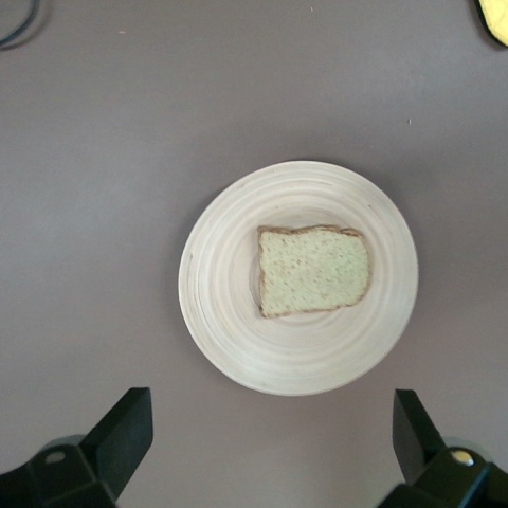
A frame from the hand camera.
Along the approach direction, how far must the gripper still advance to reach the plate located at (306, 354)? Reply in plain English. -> Ignoring sideways offset, the plate located at (306, 354) is ahead of the fingertips along the gripper's pointing direction by 15.2 in.
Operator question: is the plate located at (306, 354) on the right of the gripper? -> Yes.
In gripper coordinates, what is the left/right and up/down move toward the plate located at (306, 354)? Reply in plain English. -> Aligning the claw with the plate located at (306, 354) in the end effector's frame takes 0.8 in to the right and 4.0 in down.
